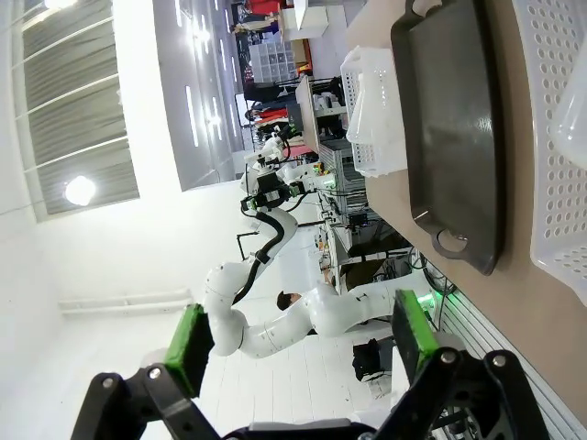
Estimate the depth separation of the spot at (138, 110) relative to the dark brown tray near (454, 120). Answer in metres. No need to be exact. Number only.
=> 3.4
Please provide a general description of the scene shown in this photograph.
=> The photograph shows a cluttered indoor workspace, seen sideways, with a dark tray and white perforated baskets on a brown surface. A white robot arm stands beyond the surface, and a gripper with green-padded fingers is visible at the edge of the frame. White walls, a large window and assorted equipment appear in the background.
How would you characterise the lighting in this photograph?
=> The scene is brightly lit, with the white walls appearing nearly overexposed in places.
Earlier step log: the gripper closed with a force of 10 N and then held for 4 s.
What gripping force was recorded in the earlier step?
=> The recorded gripping force was 10 N.
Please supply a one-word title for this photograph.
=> Workshop
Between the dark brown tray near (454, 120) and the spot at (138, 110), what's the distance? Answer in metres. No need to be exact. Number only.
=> 4.4
